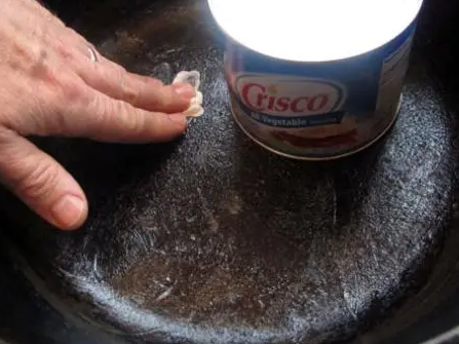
Prompt: Distance of the crisco can @ column 316, row 32 relative to pixel column 53, row 263 in cm?
Response: 17.8

Prompt: what is distance of the crisco label @ column 317, row 99 to the camera
Answer in cm.
Response: 56.0

Prompt: What's the range from the camera to the crisco can in cm?
Response: 56.6

Prompt: Say the depth of pixel column 165, row 193. Answer in cm.
Response: 61.7

